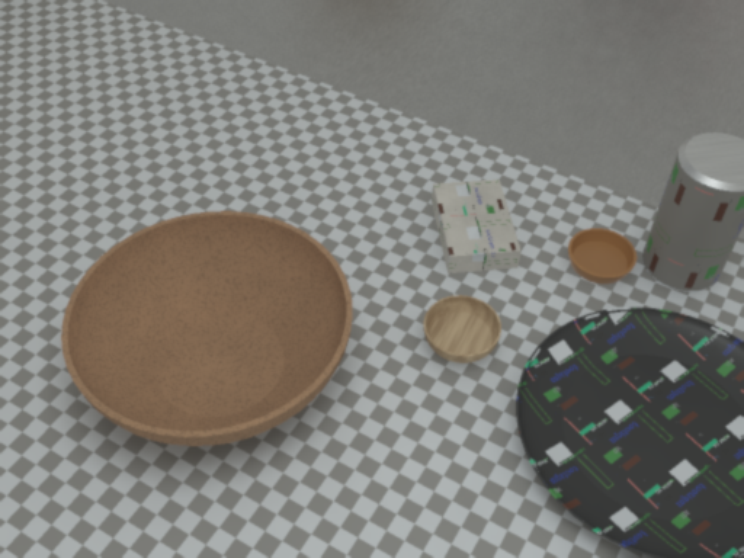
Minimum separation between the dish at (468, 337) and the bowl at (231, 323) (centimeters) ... 6.6
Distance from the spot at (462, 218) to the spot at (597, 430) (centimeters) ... 21.8
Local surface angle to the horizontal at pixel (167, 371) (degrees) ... 0
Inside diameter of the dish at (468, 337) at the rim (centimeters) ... 5.7
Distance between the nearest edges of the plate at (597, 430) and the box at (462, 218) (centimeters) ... 7.7
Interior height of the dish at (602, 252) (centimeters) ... 1.1
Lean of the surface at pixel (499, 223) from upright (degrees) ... 90
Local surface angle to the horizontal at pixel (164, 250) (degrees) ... 62
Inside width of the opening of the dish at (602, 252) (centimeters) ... 5.3
